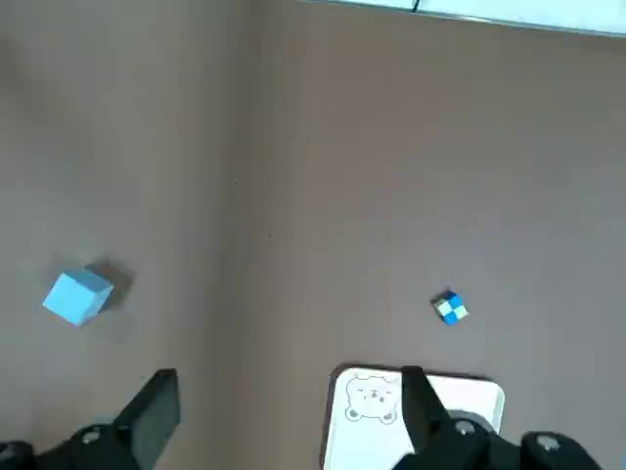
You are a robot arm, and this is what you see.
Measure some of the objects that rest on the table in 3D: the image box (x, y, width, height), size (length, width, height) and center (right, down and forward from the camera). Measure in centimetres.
light blue cube: [43, 268, 70, 58], [7.2, 7.0, 6.0], [-36.2, 9.4, 59.9] cm
small Rubik's cube: [432, 291, 37, 34], [4.9, 4.4, 1.8], [23.7, 12.7, 65.4] cm

